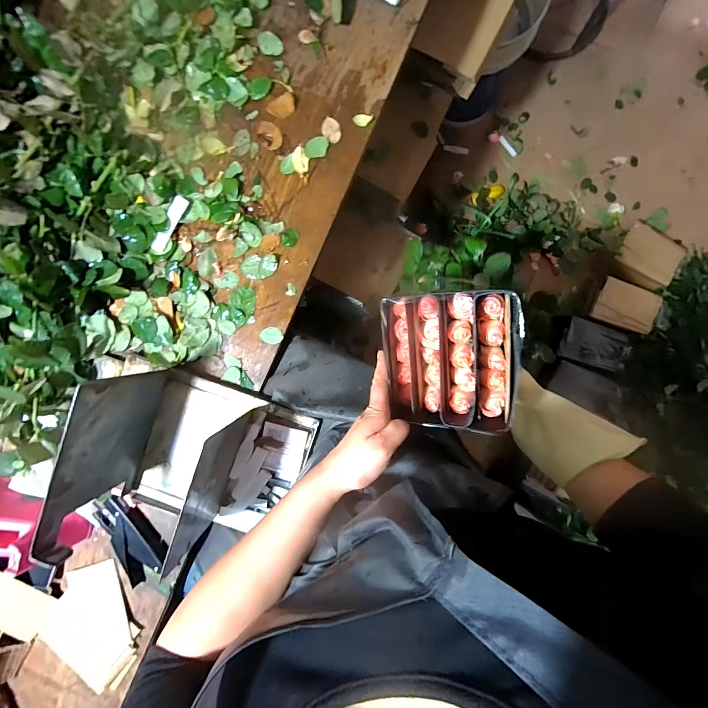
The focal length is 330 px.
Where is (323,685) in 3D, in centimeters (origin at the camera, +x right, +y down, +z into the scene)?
(-1.8, 19.5, 19.2)

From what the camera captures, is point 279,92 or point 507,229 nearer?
point 279,92

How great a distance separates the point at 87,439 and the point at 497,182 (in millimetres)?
1409

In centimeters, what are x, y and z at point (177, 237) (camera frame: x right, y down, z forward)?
(-28.1, -18.4, 51.9)

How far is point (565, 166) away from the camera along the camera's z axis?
3.975ft

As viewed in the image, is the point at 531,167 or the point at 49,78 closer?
the point at 49,78

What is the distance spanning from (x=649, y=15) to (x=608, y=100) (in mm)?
316

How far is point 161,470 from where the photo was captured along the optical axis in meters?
0.525

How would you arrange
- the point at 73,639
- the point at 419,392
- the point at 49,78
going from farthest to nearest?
1. the point at 73,639
2. the point at 49,78
3. the point at 419,392

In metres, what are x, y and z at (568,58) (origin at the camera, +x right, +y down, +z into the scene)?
(0.779, -1.074, 1.186)

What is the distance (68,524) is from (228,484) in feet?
0.934

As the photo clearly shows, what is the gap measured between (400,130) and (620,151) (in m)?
0.983

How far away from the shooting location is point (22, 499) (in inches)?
21.69

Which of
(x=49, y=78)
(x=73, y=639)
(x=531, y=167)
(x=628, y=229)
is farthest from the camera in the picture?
(x=531, y=167)

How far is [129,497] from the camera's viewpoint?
52.8 cm

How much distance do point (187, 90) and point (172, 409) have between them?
49.8cm

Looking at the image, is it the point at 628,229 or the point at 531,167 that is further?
the point at 531,167

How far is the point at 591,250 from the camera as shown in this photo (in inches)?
44.36

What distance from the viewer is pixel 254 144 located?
0.510 meters

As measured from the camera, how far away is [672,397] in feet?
3.611

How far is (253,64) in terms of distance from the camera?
50.3 cm

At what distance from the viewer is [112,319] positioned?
520 mm

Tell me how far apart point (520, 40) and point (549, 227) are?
0.538 m
